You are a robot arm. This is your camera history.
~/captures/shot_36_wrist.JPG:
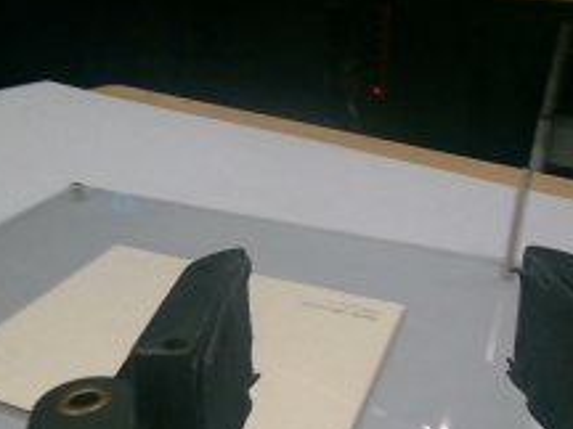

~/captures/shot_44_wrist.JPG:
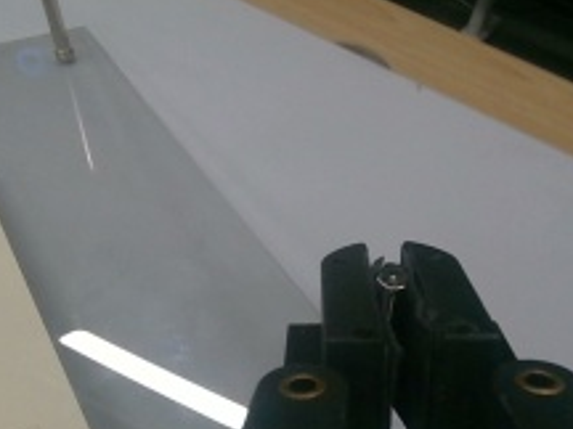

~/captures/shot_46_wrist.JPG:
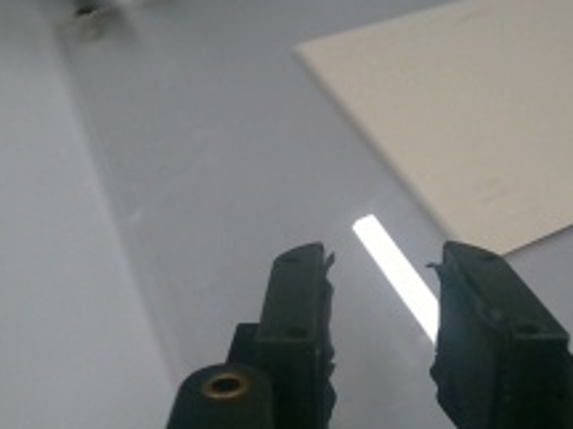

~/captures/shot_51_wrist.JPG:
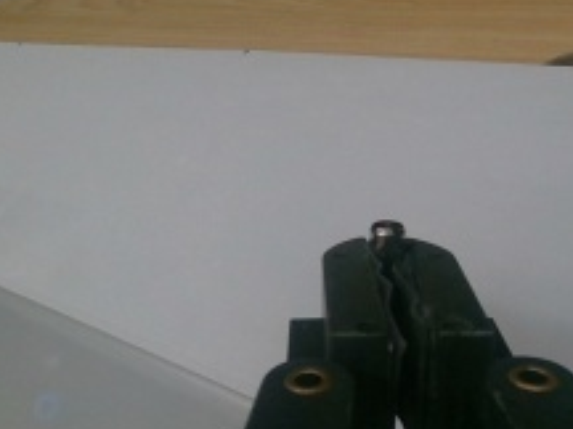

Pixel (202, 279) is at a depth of 194 mm.
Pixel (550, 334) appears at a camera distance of 137 mm.
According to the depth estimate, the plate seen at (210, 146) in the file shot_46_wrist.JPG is 215 mm from the camera.
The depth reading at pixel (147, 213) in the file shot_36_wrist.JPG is 416 mm.
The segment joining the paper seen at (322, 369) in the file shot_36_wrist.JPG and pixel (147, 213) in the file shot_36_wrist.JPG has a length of 205 mm.
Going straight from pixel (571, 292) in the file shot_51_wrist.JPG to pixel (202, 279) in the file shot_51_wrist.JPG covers 113 mm.
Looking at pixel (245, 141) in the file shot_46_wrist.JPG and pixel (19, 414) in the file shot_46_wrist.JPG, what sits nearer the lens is pixel (19, 414) in the file shot_46_wrist.JPG.
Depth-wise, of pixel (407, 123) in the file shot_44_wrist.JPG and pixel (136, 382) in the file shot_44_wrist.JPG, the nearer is pixel (136, 382) in the file shot_44_wrist.JPG.
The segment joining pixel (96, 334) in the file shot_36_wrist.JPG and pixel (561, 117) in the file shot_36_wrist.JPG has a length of 1679 mm.
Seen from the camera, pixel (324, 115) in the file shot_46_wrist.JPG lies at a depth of 224 mm.
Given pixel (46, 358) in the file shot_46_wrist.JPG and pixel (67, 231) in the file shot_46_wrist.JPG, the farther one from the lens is pixel (67, 231) in the file shot_46_wrist.JPG.
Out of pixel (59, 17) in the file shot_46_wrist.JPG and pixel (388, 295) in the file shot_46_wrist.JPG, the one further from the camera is pixel (59, 17) in the file shot_46_wrist.JPG.
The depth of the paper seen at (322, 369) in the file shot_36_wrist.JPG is 261 mm.
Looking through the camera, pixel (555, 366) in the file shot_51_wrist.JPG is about 69 mm away.
